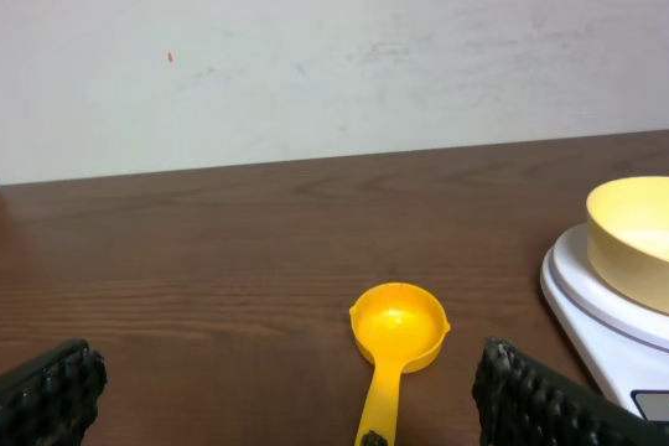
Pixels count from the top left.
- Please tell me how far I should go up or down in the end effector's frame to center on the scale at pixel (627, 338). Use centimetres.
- down by 10.3 cm
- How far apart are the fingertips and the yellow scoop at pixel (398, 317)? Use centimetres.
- approx. 21.5 cm
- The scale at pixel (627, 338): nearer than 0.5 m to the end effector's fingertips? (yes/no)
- yes
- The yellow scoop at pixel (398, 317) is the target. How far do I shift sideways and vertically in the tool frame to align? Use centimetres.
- right by 7.8 cm and down by 11.8 cm
